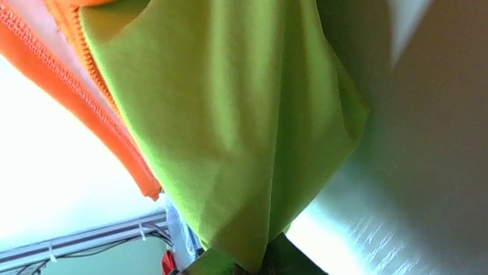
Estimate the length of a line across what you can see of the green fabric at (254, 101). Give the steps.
Real span ≈ 6.5 cm
Edge pixels: (142, 152), (341, 62)
Span in the image = sqrt((341 - 142)^2 + (152 - 62)^2) = 218 px
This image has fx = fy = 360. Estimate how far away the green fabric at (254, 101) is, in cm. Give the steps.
Depth = focal length * real span / span in the image = 360 * 6.5 / 218 = 10.7 cm
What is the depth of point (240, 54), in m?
0.096
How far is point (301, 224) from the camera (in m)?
0.176
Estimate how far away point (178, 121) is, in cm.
10.1
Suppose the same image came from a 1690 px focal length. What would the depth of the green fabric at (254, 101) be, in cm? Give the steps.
Depth = focal length * real span / span in the image = 1690 * 6.5 / 218 = 50.4 cm
